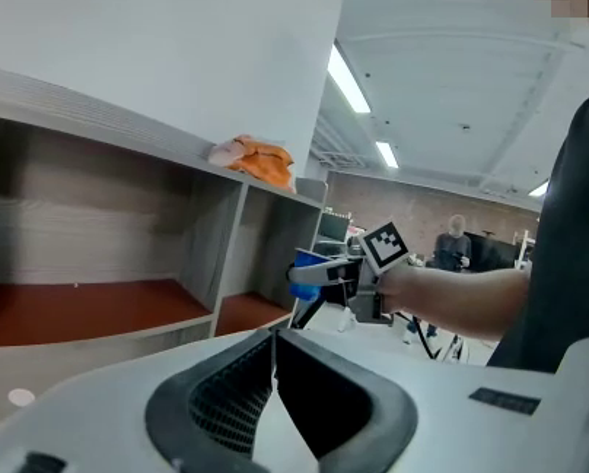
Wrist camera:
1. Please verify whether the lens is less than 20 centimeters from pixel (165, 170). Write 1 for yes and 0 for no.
0
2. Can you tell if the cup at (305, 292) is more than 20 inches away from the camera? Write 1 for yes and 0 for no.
0
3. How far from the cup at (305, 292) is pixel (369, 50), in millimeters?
~2458 millimeters
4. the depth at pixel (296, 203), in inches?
Around 21 inches.
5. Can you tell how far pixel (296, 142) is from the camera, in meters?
Depth: 0.58 meters.
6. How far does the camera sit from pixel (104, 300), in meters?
It's roughly 0.24 meters from the lens.
